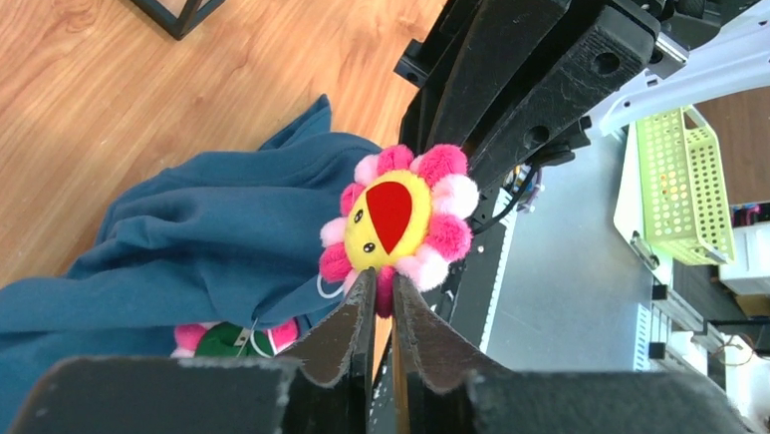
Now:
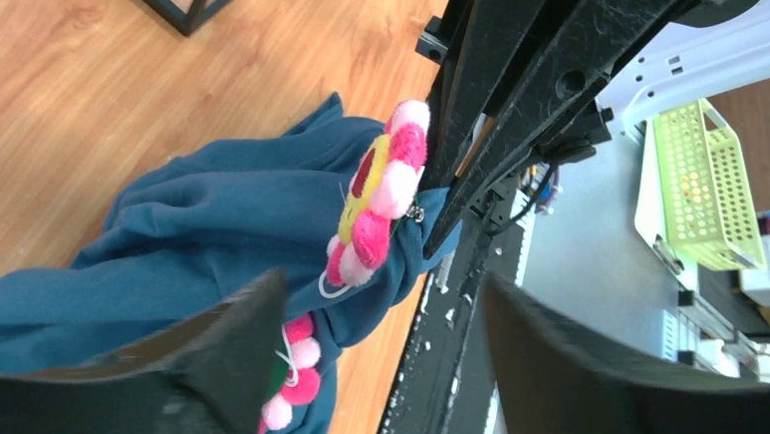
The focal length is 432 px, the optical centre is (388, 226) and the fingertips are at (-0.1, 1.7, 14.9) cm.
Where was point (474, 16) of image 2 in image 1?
[456, 69]
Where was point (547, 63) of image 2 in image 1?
[518, 117]
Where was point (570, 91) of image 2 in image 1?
[536, 141]
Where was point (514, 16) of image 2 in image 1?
[492, 76]
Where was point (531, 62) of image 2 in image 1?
[504, 114]
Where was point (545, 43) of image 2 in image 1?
[517, 100]
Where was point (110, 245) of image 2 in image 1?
[106, 256]
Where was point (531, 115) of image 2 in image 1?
[500, 160]
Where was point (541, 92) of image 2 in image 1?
[510, 141]
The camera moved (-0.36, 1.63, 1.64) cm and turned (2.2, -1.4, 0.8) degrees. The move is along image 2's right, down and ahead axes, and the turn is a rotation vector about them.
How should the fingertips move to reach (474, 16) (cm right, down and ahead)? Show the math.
In image 1: (456, 69)
Lens distortion: small
Without the rotation = (456, 69) rotated by (-2.2, 1.4, -0.8) degrees = (464, 86)
Parallax in y = 86 - 16 = 70 px
Pixels from centre = 86 - 226 = -140 px
Depth = (focal length * move down - pixels from centre * move ahead) / parallax = (432 * 1.63 - (-140) * 1.64) / 70 = (704.16 - (-229.6)) / 70 = 933.76 / 70 = 13.3 cm
Right of the camera = (x - centre x) * depth / focal length = (474 - 388) * 13.3 / 432 = 2.6 cm
Down from the camera = (y - centre y) * depth / focal length = (16 - 226) * 13.3 / 432 = -6.5 cm
From the fingertips = (right, down, depth) - fingertips = (2.6, -6.5, 13.3) - (-0.1, 1.7, 14.9) = (2.7, -8.2, -1.6) cm
Is that point where the fingertips would close? no
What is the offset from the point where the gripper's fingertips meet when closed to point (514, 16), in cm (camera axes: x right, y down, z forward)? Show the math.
In image 1: (492, 76)
Lens distortion: small
Without the rotation = (492, 76) rotated by (-2.2, 1.4, -0.8) degrees = (500, 92)
Parallax in y = 92 - 16 = 76 px
Pixels from centre = 92 - 226 = -134 px
Depth = (focal length * move down - pixels from centre * move ahead) / parallax = (432 * 1.63 - (-134) * 1.64) / 76 = (704.16 - (-219.76)) / 76 = 923.92 / 76 = 12.2 cm
Right of the camera = (x - centre x) * depth / focal length = (514 - 388) * 12.2 / 432 = 3.6 cm
Down from the camera = (y - centre y) * depth / focal length = (16 - 226) * 12.2 / 432 = -5.9 cm
From the fingertips = (right, down, depth) - fingertips = (3.6, -5.9, 12.2) - (-0.1, 1.7, 14.9) = (3.7, -7.6, -2.7) cm
Is that point where the fingertips would close? no
